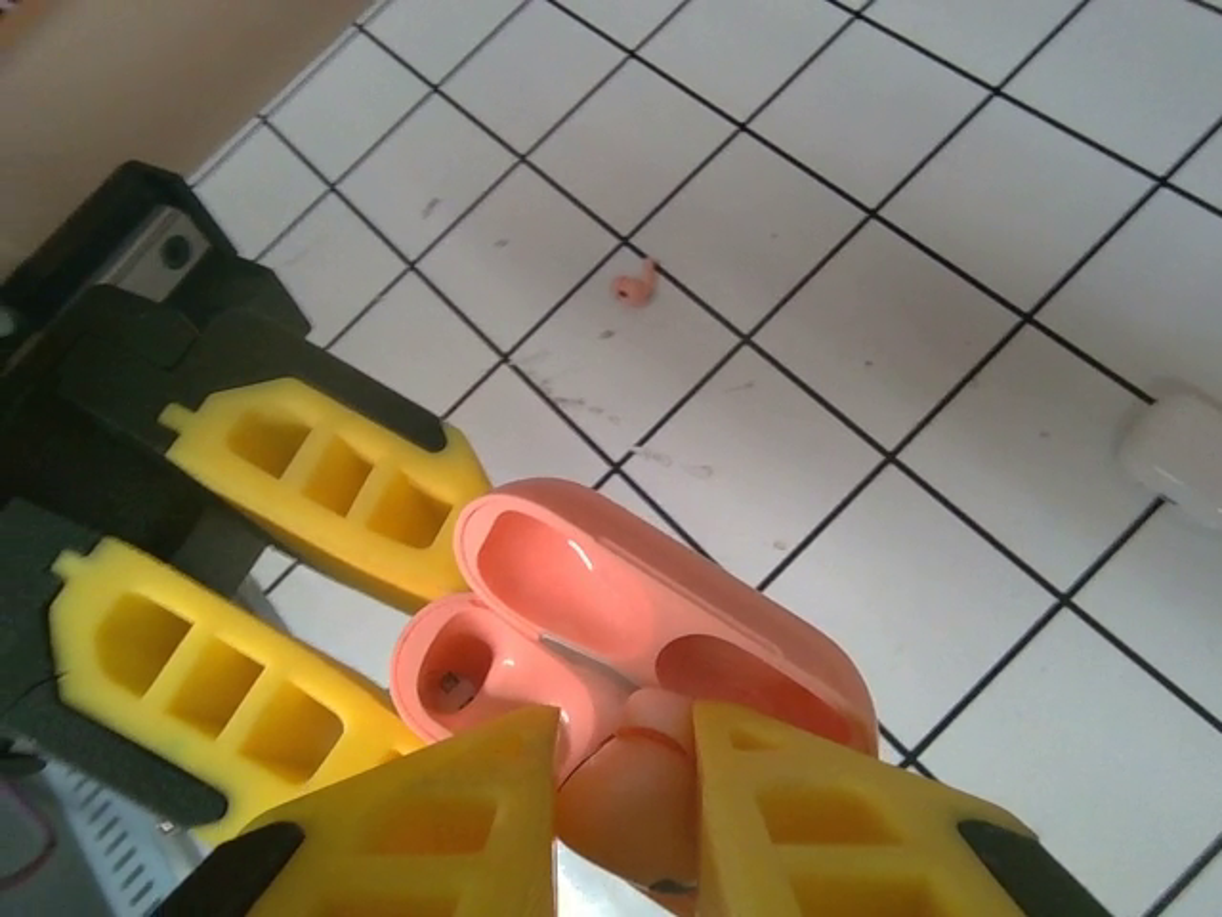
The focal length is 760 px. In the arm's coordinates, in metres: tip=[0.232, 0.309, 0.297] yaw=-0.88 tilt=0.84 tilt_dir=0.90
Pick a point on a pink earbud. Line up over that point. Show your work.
Pink earbud: at (634, 812)
Where the gripper would land: (631, 744)
Offset right in the picture ≈ 0.001 m
Offset up in the picture ≈ -0.008 m
Picture right, in the arm's axes = (cos(yaw), sin(yaw)) = (cos(-0.88), sin(-0.88)) = (0.637, -0.771)
Picture up, in the arm's axes = (-sin(yaw), cos(yaw)) = (0.771, 0.637)
Move = offset right × picture right + offset up × picture up = 0.001 × (0.637, -0.771) + (-0.008) × (0.771, 0.637) = (-0.006, -0.006) m
Target = tip + move = (0.232, 0.309) + (-0.006, -0.006) = (0.226, 0.303) m
Distance to move = √((-0.006)² + (-0.006)²) = 0.008 m
Lined up before moving (within 0.02 m)? 0.008 < 0.02, so yes
